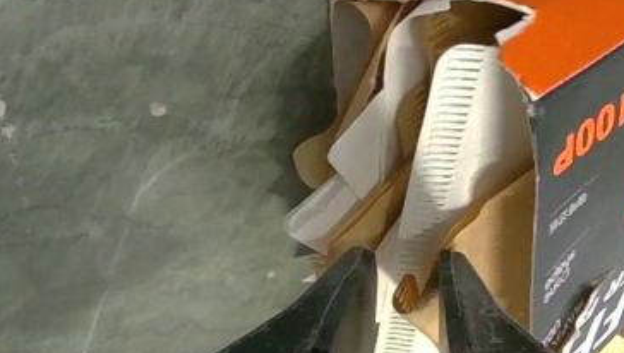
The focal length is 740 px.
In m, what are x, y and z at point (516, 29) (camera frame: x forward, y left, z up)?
(0.125, -0.036, 0.026)

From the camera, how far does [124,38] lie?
4.87 inches

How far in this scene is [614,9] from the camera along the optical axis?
133mm

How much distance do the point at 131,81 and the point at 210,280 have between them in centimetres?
5.4

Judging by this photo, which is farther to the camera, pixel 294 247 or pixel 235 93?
pixel 294 247

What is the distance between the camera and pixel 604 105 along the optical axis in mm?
129

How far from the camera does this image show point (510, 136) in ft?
0.436

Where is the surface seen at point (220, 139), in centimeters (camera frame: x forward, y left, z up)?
(14.8, 1.7, 0.7)

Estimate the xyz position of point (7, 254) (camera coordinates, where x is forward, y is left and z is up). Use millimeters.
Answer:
(130, 49, -13)

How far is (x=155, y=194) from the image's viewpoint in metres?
0.144

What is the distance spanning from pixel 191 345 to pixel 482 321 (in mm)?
90

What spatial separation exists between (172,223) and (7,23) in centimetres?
5.2

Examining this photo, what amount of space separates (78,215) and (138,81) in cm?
2.6

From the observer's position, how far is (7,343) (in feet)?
0.455

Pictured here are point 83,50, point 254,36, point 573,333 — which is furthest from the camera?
point 573,333

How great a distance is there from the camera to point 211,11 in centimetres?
13.2

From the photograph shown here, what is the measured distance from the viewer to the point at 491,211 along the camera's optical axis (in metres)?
0.137

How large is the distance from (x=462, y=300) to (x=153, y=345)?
0.080 m

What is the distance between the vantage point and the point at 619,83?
0.427 ft

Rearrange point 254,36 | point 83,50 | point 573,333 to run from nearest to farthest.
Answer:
1. point 83,50
2. point 254,36
3. point 573,333

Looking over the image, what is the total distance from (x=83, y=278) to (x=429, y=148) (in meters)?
0.067

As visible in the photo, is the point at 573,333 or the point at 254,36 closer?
the point at 254,36
